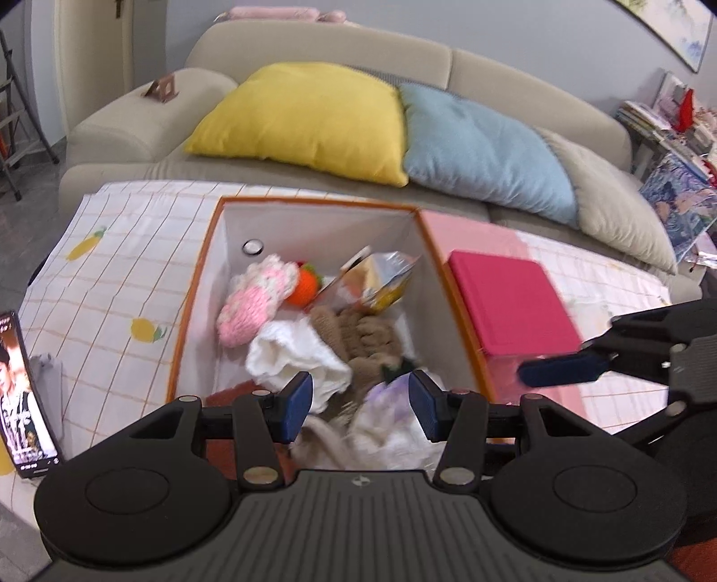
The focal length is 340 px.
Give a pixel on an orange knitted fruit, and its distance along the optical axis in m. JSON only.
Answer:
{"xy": [305, 282], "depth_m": 0.346}

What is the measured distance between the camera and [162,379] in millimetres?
282

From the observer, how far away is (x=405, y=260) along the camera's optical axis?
321 millimetres

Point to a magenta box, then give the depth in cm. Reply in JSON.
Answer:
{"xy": [511, 300], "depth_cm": 27.1}

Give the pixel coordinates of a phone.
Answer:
(23,394)

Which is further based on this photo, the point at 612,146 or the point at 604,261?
the point at 612,146

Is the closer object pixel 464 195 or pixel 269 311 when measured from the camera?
pixel 269 311

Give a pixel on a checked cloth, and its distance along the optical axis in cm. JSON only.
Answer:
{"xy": [112, 268], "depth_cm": 35.5}

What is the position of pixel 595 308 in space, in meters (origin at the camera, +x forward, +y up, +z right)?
(0.477, -0.016, 0.409)

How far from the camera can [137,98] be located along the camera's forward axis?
2.005 feet

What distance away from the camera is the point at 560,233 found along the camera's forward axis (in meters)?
0.638

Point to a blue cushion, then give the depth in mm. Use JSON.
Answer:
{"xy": [484, 147], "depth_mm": 580}

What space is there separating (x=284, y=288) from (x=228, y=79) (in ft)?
3.404

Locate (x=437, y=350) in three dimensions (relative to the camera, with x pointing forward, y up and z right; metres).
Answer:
(0.298, -0.047, 0.070)

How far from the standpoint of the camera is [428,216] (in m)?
0.548

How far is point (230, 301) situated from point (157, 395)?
12.1 centimetres

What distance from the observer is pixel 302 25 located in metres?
0.894

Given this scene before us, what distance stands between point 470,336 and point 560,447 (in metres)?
0.184

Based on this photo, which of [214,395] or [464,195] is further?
[464,195]

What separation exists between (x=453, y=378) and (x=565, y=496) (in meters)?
0.222

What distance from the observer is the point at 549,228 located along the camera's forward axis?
639 mm

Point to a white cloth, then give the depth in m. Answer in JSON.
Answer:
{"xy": [291, 354], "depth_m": 0.232}

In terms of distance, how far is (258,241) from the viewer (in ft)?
1.153
